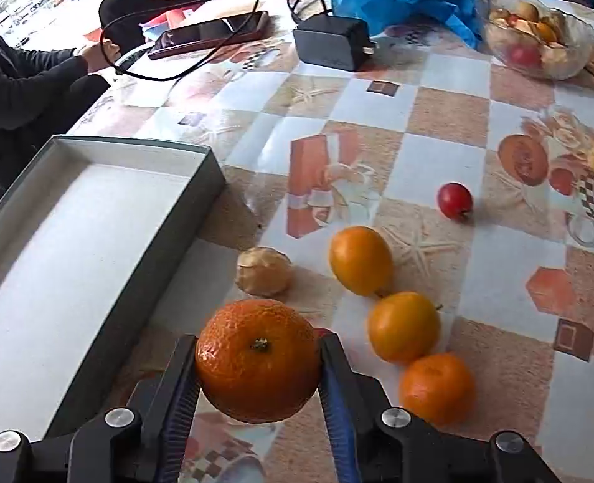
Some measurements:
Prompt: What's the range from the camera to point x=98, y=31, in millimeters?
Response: 1361 millimeters

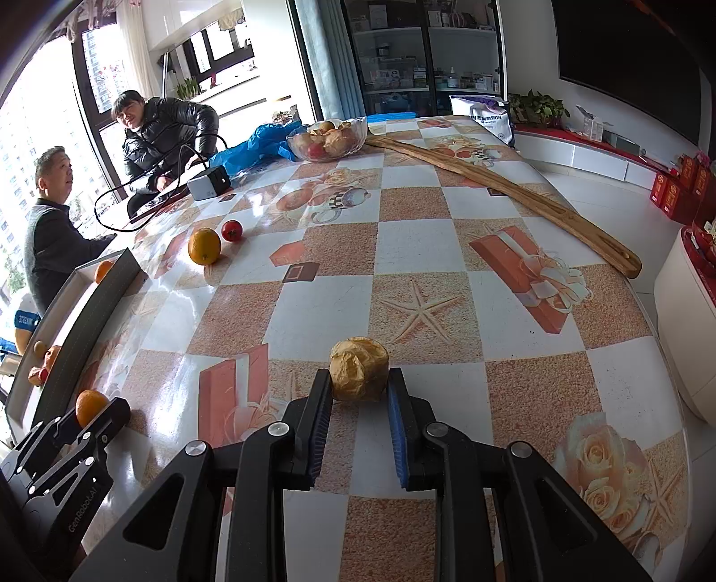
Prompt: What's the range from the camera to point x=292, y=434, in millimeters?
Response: 72 millimeters

